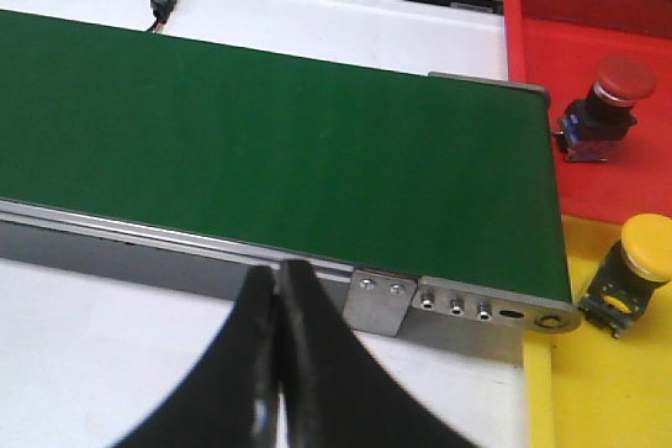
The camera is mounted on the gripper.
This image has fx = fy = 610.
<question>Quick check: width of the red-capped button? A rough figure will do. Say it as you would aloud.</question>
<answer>Four centimetres.</answer>
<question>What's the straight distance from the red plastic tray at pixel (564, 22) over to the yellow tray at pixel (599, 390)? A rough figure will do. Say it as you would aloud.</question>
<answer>Thirty-three centimetres.</answer>
